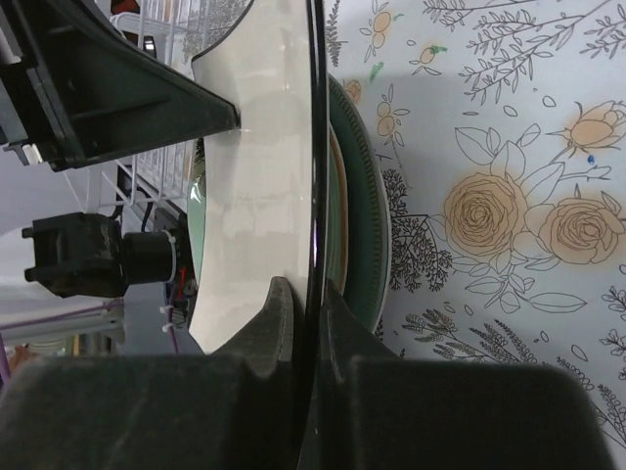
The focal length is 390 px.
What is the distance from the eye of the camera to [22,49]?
173mm

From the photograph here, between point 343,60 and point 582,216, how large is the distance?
6.65 inches

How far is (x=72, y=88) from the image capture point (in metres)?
0.188

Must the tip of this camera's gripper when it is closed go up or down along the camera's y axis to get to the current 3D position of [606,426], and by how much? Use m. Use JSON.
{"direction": "down", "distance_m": 0.052}

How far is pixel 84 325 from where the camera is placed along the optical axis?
726mm

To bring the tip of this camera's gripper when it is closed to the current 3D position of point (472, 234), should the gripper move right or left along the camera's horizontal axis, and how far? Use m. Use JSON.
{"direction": "right", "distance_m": 0.078}

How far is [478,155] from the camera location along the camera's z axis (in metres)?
0.180

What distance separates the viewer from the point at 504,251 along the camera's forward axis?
0.566 feet

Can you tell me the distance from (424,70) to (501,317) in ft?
0.428

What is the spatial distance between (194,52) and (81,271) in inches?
10.53

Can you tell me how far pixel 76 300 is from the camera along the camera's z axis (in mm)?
702

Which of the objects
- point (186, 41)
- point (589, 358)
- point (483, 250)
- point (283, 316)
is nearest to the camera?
point (283, 316)

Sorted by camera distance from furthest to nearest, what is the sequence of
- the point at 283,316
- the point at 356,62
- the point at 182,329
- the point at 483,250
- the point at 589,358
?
1. the point at 182,329
2. the point at 356,62
3. the point at 483,250
4. the point at 589,358
5. the point at 283,316

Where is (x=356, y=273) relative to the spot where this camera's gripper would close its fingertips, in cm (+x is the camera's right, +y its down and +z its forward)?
(2.1, -0.4, 2.3)

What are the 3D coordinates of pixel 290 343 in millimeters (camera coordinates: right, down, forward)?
(-5, 23, 87)

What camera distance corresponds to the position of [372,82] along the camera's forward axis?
230mm

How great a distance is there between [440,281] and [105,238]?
0.348m

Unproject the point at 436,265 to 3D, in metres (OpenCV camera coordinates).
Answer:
(0.064, 0.014, 0.200)

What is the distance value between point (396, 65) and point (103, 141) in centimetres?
16.4

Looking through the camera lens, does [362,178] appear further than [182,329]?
No

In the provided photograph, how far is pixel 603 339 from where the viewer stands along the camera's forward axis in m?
0.144

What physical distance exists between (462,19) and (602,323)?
14.9 cm

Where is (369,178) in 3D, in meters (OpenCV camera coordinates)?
(0.024, -0.026, 0.167)

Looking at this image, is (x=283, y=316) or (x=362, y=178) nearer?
(x=283, y=316)

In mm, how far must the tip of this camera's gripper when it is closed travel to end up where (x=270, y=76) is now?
88

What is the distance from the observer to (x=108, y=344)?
33.08 inches

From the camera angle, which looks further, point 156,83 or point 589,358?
point 156,83
